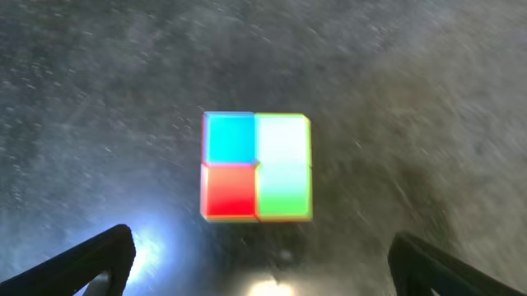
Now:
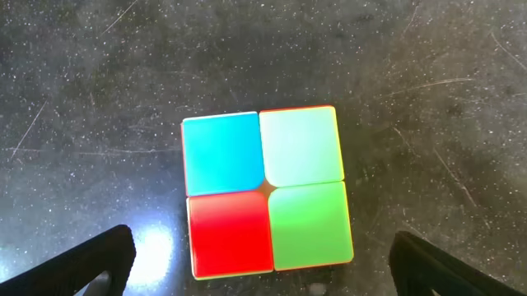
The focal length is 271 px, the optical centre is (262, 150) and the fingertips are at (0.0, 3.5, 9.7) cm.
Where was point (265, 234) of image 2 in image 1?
[253, 193]
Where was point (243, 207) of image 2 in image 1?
[240, 174]
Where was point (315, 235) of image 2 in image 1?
[287, 198]
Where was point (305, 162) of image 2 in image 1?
[284, 150]
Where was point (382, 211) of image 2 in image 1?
[340, 202]
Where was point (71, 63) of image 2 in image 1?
[116, 66]
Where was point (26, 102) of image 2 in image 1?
[78, 91]
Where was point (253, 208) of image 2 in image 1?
[247, 176]
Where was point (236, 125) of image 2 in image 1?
[242, 119]
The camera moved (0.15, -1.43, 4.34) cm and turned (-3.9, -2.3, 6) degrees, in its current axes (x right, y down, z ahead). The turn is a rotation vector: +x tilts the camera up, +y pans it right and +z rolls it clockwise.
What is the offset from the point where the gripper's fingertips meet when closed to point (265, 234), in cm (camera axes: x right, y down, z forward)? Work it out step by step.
In image 1: (253, 193)
Lens distortion: small
With the camera's turn undone = (253, 193) rotated by (3.9, 2.3, -6) degrees = (267, 174)
Shift in y = 174 - 234 = -60 px
Pixels from centre = 174 - 150 = 24 px
Depth = (focal length * move down - pixels from centre * move ahead) / shift = (271 * (-1.43) - 24 * 4.34) / (-60) = (-387.53 - 104.16) / (-60) = -491.69 / (-60) = 8.2 cm
Right of the camera = (x - centre x) * depth / focal length = (265 - 262) * 8.2 / 271 = 0.1 cm
Down from the camera = (y - centre y) * depth / focal length = (234 - 150) * 8.2 / 271 = 2.5 cm
Offset = (right, down, depth) - fingertips = (0.1, 2.5, 8.2) - (0.0, 3.5, 9.7) = (0.1, -1.0, -1.5) cm
Is that point where the fingertips would close? maybe
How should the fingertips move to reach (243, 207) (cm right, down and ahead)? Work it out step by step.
In image 1: (240, 174)
Lens distortion: small
With the camera's turn undone = (240, 174) rotated by (3.9, 2.3, -6) degrees = (253, 157)
Shift in y = 157 - 207 = -50 px
Pixels from centre = 157 - 150 = 7 px
Depth = (focal length * move down - pixels from centre * move ahead) / shift = (271 * (-1.43) - 7 * 4.34) / (-50) = (-387.53 - 30.38) / (-50) = -417.91 / (-50) = 8.4 cm
Right of the camera = (x - centre x) * depth / focal length = (243 - 262) * 8.4 / 271 = -0.6 cm
Down from the camera = (y - centre y) * depth / focal length = (207 - 150) * 8.4 / 271 = 1.8 cm
Offset = (right, down, depth) - fingertips = (-0.6, 1.8, 8.4) - (0.0, 3.5, 9.7) = (-0.6, -1.7, -1.3) cm
Is that point where the fingertips would close? no
